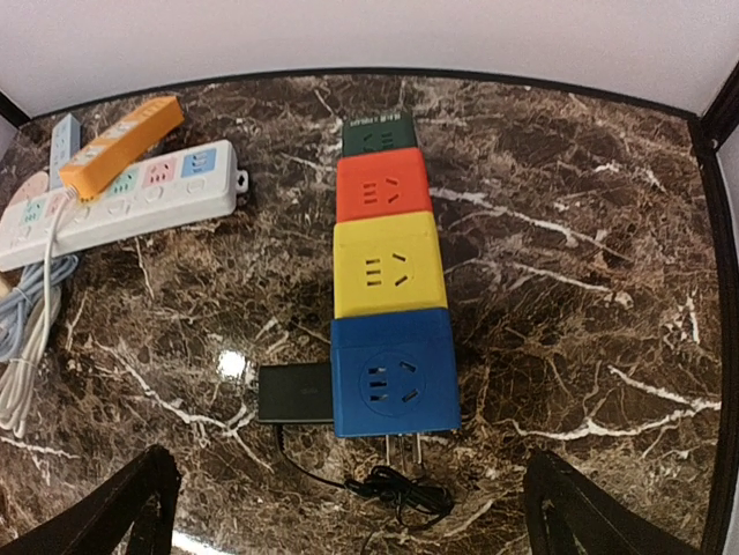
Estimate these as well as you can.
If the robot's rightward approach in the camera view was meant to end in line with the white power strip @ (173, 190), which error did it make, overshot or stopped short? Overshot
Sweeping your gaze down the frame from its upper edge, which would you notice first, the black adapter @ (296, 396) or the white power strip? The white power strip
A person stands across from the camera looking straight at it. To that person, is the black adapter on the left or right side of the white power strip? Left
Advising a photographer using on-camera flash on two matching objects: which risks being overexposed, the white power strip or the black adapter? The black adapter
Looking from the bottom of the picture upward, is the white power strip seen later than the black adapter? Yes
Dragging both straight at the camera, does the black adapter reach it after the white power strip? No
